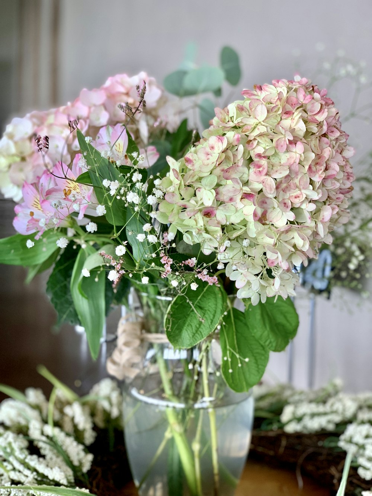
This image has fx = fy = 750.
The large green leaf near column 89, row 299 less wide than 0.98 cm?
No
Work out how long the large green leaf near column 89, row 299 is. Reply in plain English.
It's about 8.7 cm long.
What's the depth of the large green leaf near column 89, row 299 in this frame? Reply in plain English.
Looks like 58.5 cm.
